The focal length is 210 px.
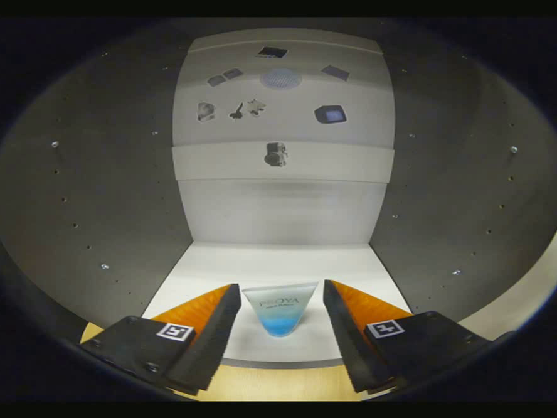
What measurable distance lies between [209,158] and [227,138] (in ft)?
0.162

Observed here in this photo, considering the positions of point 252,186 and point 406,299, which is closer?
point 406,299

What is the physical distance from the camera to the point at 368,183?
0.332 m

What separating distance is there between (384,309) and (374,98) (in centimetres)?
34.3

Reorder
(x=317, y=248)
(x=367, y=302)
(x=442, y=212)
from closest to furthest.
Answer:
(x=367, y=302), (x=442, y=212), (x=317, y=248)

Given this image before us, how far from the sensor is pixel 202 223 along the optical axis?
379 millimetres

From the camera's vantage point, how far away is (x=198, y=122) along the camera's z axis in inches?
11.70

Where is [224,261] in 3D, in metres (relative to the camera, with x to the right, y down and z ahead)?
(-0.097, 0.105, 0.344)

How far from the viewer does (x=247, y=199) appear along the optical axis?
1.169 ft

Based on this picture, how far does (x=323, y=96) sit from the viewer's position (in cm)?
27.9

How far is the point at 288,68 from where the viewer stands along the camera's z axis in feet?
0.849

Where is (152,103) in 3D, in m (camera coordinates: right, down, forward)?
(-0.187, -0.183, 0.224)

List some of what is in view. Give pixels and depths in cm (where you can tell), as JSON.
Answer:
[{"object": "cabinet floor", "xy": [276, 259], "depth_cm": 35.4}, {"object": "open cabinet", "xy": [82, 191]}, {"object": "tube", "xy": [279, 309]}]

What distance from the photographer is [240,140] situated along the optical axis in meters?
0.313

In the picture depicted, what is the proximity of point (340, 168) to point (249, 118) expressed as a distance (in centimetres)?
17.5

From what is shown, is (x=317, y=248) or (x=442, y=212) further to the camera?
(x=317, y=248)

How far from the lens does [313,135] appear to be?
0.307 meters

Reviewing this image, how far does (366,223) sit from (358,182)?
0.321 feet
